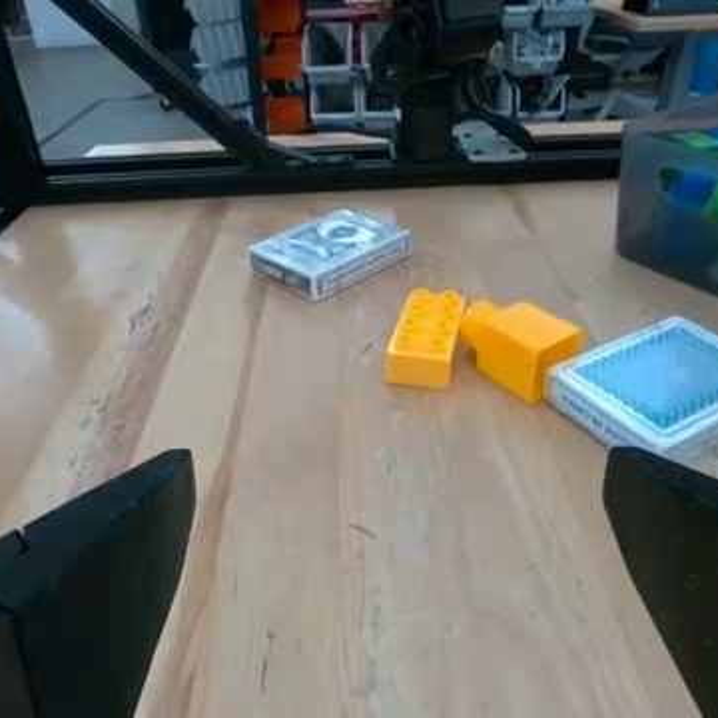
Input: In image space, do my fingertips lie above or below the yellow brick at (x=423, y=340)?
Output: Below
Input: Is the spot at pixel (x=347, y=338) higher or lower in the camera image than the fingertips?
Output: Higher
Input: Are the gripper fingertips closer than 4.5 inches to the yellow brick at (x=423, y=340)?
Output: No
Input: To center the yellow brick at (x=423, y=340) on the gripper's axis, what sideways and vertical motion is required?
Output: Right: 1.3 inches, then down: 1.9 inches
